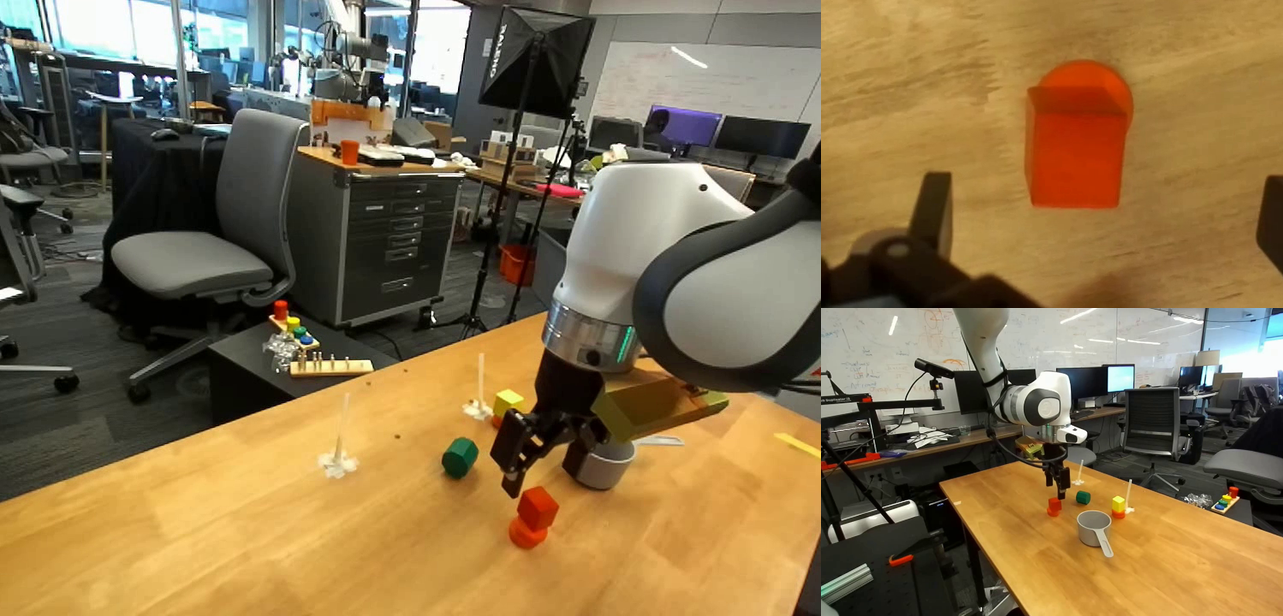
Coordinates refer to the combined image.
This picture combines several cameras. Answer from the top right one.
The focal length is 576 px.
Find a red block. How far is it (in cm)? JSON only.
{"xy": [1077, 163], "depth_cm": 17.8}
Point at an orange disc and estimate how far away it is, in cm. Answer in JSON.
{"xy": [1085, 75], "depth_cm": 20.7}
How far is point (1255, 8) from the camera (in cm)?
22.1
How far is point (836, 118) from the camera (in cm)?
22.8
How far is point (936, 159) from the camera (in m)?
0.235
